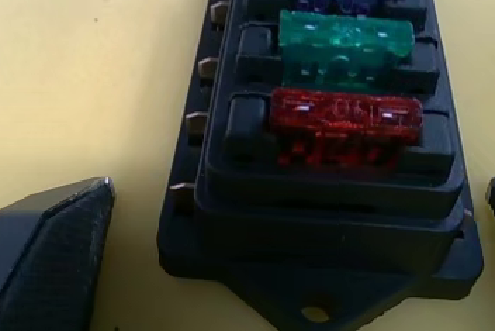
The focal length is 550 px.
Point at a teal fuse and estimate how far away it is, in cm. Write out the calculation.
Position in the image: (328, 51)
Edges: (280, 47), (406, 58)
Apparent size = sqrt((406 - 280)**2 + (58 - 47)**2) = 126 px
Physical size ~ 2.0 cm
Depth = focal length * physical size / apparent size = 550 * 2.0 / 126 = 8.7 cm
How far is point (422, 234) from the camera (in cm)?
8.0
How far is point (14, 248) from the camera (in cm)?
7.0
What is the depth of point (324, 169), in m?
0.080
